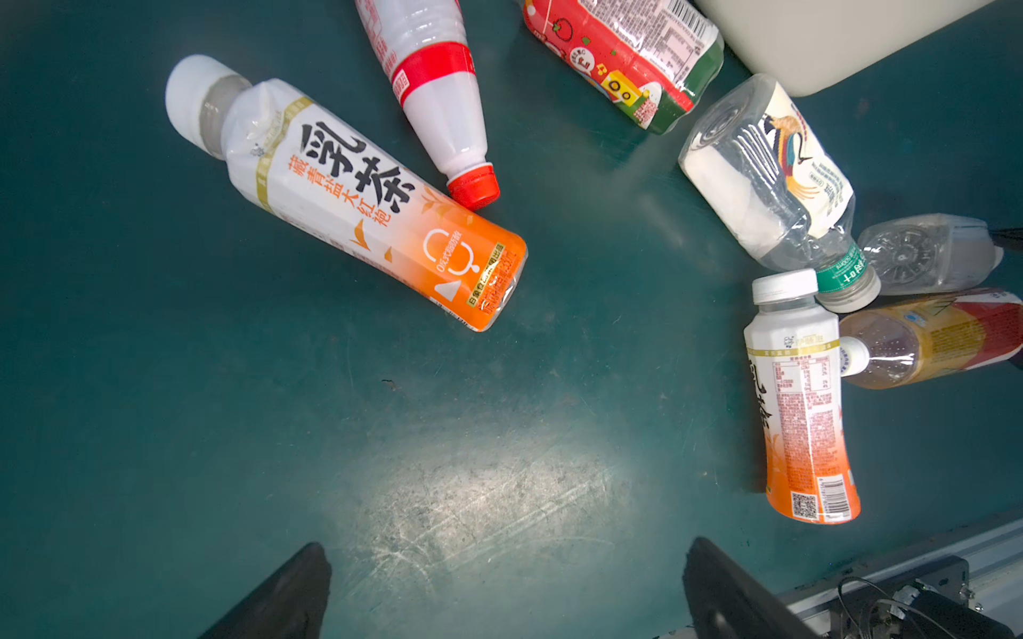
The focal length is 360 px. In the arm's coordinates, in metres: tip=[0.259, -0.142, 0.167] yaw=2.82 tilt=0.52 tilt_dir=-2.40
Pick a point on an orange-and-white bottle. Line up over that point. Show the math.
Orange-and-white bottle: at (355, 198)
Where the gripper would land: (439, 419)
Error right in the picture ≈ -0.047 m
Error up in the picture ≈ 0.116 m
Picture right, in the arm's axes = (cos(yaw), sin(yaw)) = (cos(2.82), sin(2.82)) = (-0.949, 0.316)
Picture up, in the arm's axes = (-sin(yaw), cos(yaw)) = (-0.316, -0.949)
Move = error right × picture right + error up × picture up = -0.047 × (-0.949, 0.316) + 0.116 × (-0.316, -0.949) = (0.008, -0.125) m
New position = tip + move = (0.259, -0.142) + (0.008, -0.125) = (0.267, -0.267) m
Distance to move = √(0.008² + (-0.125)²) = 0.125 m
Lined up already (within 0.02 m)? 0.125 ≥ 0.02, so no
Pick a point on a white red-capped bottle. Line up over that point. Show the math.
White red-capped bottle: at (437, 93)
Where the gripper would land: (439, 419)
Error right in the picture ≈ -0.006 m
Error up in the picture ≈ 0.176 m
Picture right, in the arm's axes = (cos(yaw), sin(yaw)) = (cos(2.82), sin(2.82)) = (-0.949, 0.316)
Picture up, in the arm's axes = (-sin(yaw), cos(yaw)) = (-0.316, -0.949)
Move = error right × picture right + error up × picture up = -0.006 × (-0.949, 0.316) + 0.176 × (-0.316, -0.949) = (-0.050, -0.169) m
New position = tip + move = (0.259, -0.142) + (-0.050, -0.169) = (0.209, -0.311) m
Distance to move = √((-0.050)² + (-0.169)²) = 0.176 m
Lined up already (within 0.02 m)? 0.176 ≥ 0.02, so no
